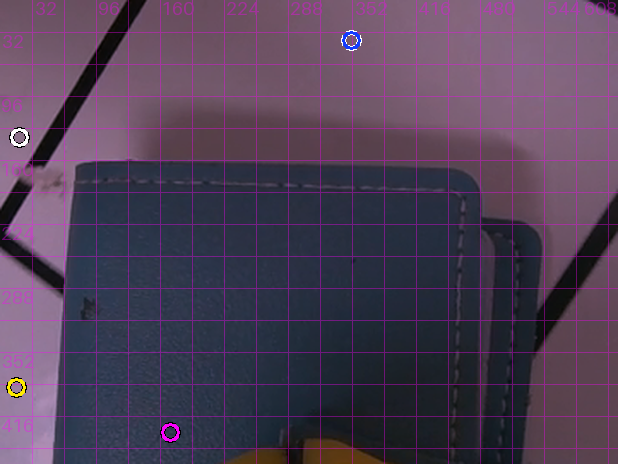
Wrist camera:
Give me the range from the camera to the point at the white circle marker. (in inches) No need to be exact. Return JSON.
{"result_in": 5}
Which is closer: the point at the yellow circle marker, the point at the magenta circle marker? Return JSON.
{"result": "point at the magenta circle marker"}
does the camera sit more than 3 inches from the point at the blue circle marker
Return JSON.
{"result": true}
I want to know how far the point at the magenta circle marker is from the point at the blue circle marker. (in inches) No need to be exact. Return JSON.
{"result_in": 3}
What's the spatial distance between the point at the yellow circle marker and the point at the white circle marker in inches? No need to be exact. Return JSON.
{"result_in": 2}
